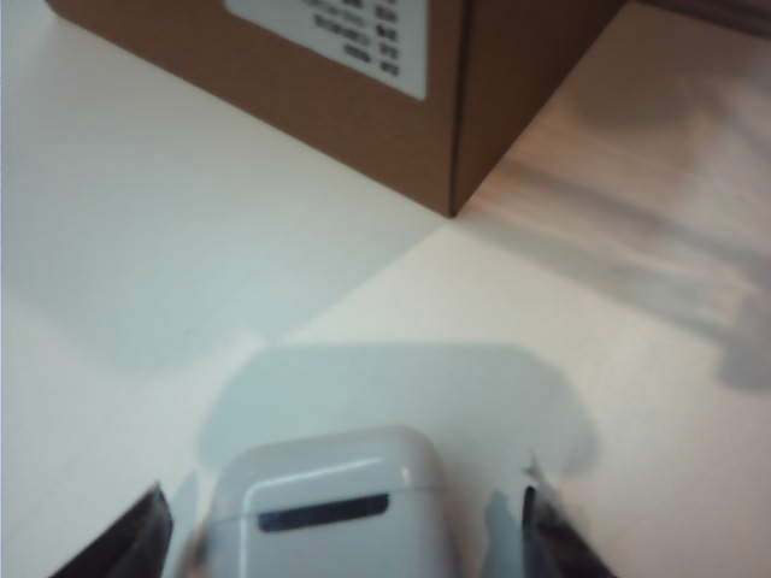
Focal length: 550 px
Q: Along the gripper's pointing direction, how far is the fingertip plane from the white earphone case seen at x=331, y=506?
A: Around 1.3 cm to go.
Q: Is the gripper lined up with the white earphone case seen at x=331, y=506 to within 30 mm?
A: Yep
